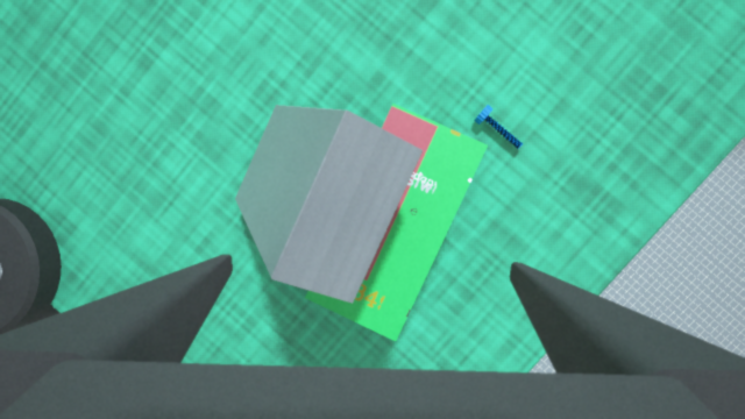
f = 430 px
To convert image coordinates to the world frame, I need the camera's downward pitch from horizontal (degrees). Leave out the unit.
86
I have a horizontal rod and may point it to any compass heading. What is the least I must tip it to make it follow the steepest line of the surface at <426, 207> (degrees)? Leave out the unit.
0
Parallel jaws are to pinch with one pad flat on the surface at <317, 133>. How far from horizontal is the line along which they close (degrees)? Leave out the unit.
29
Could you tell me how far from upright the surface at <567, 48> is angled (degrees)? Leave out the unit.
90
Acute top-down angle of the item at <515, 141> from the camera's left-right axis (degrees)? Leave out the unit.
41
